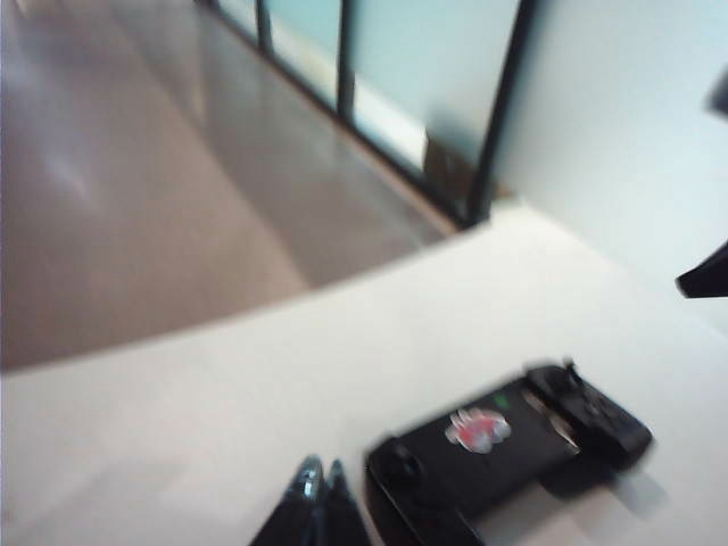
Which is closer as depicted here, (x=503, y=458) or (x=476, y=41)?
(x=503, y=458)

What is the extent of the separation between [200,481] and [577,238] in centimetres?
53.4

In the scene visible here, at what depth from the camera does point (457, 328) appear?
0.519 meters

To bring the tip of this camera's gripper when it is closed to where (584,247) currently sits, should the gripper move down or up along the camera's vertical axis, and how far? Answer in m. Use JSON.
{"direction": "up", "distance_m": 0.073}

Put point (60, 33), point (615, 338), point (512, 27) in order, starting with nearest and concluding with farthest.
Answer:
point (615, 338)
point (512, 27)
point (60, 33)

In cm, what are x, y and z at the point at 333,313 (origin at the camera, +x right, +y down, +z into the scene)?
(-4.0, 3.9, 51.3)

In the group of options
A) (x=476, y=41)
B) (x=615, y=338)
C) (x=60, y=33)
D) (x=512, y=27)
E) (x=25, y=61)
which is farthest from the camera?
(x=60, y=33)

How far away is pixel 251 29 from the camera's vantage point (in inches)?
111.17

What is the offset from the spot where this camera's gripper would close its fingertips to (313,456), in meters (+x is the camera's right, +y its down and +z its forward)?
(-0.036, 0.099, 0.295)

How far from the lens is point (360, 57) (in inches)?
81.98

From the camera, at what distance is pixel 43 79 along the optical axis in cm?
233.3

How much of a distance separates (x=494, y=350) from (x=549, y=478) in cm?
14.3

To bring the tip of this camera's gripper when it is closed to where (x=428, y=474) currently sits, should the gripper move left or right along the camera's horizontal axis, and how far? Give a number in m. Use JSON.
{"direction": "right", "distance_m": 0.046}

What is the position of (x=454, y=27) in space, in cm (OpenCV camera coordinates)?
(25.4, -77.5, 163.1)

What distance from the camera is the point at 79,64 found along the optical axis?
2.505 meters

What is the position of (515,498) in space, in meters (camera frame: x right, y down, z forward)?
(0.105, 0.166, 0.385)

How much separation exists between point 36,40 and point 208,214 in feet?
5.939

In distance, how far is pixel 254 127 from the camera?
2.256 m

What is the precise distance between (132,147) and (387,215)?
1019 mm

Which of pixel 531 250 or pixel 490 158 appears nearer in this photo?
pixel 531 250

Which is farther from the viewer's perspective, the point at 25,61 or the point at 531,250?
the point at 25,61

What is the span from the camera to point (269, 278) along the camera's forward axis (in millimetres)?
1519

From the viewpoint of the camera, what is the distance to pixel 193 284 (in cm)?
146.0

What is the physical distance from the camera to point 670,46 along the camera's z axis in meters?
1.097

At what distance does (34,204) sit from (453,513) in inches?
69.46

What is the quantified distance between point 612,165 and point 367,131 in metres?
1.158

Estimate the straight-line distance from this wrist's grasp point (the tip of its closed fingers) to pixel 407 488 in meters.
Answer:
0.264
